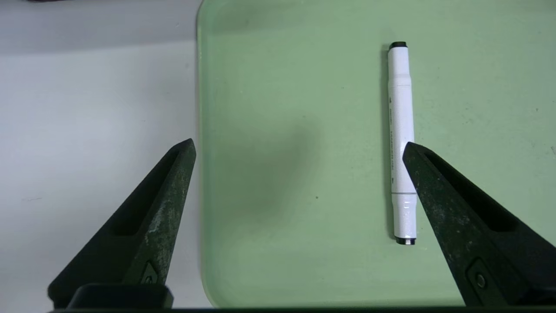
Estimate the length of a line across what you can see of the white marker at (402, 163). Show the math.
True size ≈ 15.7 cm
Opposite edges: (397, 41), (406, 244)
Size in pixels = √((406 − 397)² + (244 − 41)²) = 203 px
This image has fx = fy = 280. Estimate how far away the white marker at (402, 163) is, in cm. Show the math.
Depth = focal length × true size / size in pixels = 280 × 15.7 / 203 = 21.7 cm
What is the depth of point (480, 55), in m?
0.231
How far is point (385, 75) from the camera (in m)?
0.233
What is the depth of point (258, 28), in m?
0.241
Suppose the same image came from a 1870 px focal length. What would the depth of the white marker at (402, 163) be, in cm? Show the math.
Depth = focal length × true size / size in pixels = 1870 × 15.7 / 203 = 144.6 cm
